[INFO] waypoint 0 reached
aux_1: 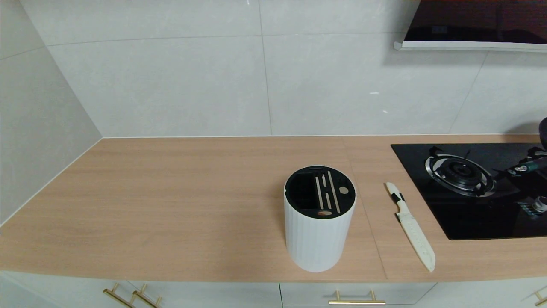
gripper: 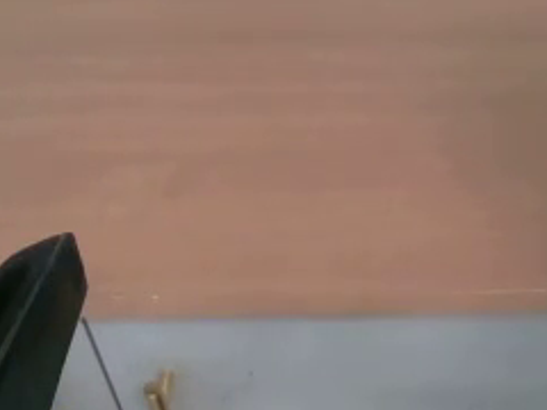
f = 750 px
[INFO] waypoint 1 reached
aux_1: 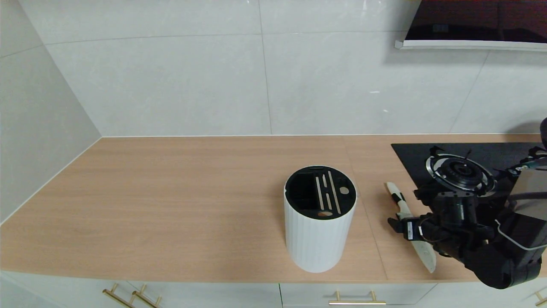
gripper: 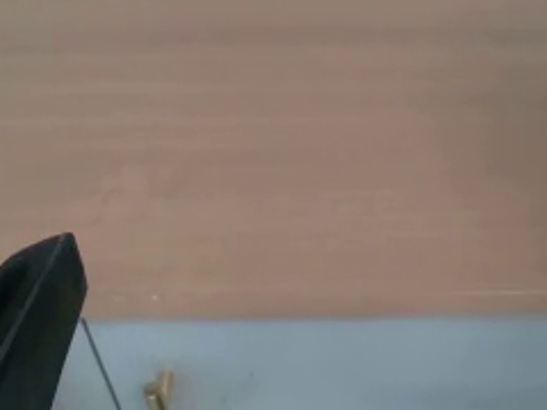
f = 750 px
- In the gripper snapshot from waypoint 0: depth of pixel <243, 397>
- Roughly 48.5 cm.
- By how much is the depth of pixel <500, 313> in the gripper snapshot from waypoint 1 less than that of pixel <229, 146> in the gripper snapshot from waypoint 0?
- 10.0 cm.
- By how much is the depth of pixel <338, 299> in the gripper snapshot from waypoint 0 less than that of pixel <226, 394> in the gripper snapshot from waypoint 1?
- 8.9 cm.
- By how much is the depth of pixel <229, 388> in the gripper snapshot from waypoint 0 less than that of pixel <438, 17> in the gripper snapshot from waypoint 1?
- 12.0 cm.
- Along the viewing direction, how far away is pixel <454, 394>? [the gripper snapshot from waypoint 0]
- Roughly 47.5 cm.
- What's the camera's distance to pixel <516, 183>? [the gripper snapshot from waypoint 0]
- Roughly 45.0 cm.
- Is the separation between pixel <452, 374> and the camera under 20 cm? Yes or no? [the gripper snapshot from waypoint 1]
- No.
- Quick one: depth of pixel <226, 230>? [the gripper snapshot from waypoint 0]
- Roughly 42.9 cm.
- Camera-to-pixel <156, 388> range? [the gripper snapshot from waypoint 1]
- Roughly 46.3 cm.
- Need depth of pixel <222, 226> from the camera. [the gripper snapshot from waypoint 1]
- Roughly 43.0 cm.
